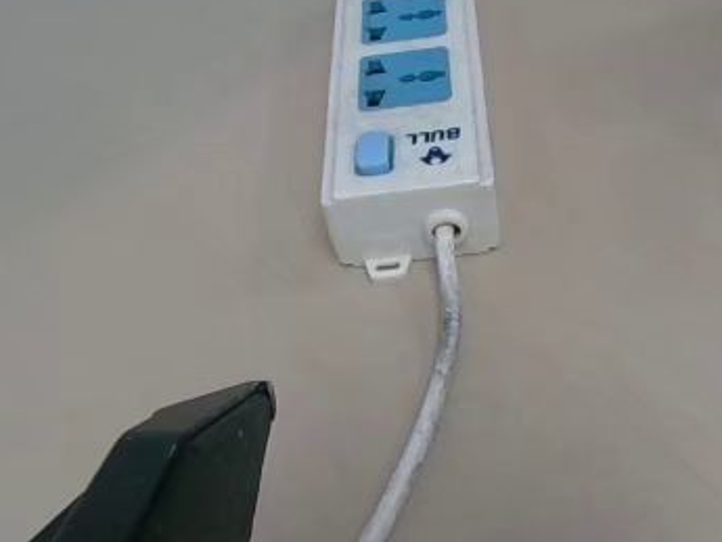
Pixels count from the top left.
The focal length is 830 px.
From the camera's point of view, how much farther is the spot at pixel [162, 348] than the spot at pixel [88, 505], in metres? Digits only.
0.208

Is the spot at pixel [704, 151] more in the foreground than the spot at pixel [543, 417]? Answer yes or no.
no

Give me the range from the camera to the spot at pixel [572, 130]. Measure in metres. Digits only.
0.311

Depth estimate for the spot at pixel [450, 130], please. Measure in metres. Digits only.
0.263

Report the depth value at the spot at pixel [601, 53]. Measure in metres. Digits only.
0.339

